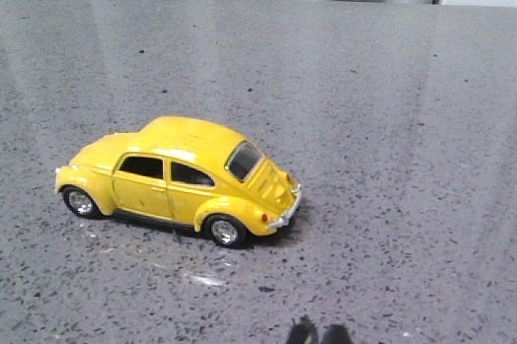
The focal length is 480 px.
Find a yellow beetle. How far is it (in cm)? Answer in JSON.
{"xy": [189, 172], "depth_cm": 20.1}
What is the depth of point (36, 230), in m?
0.217
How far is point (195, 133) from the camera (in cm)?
21.2
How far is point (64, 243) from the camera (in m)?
0.210
